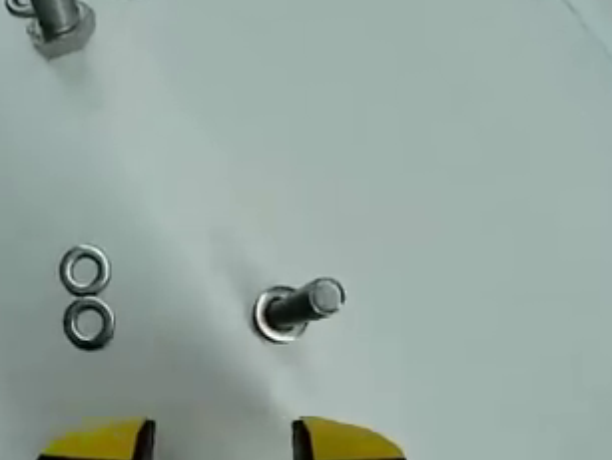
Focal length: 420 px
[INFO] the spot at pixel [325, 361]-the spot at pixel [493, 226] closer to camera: spot at pixel [325, 361]
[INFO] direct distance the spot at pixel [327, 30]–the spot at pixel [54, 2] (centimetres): 13.5
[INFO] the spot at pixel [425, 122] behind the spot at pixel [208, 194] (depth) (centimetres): 4.1
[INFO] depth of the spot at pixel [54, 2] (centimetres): 13.8
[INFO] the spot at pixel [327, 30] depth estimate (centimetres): 20.5
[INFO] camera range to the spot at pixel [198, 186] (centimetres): 16.2
